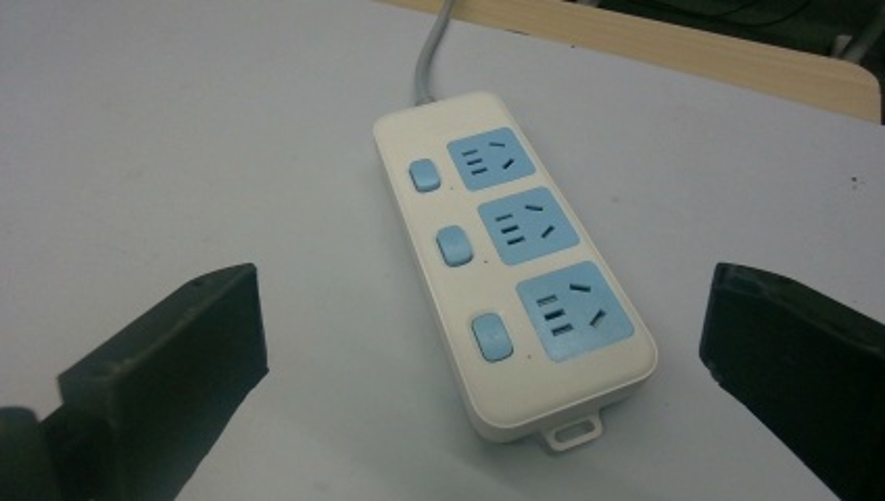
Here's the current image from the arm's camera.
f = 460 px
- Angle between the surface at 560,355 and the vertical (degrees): 87°
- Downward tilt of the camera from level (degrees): 56°
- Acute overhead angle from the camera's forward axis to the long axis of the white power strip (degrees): 14°
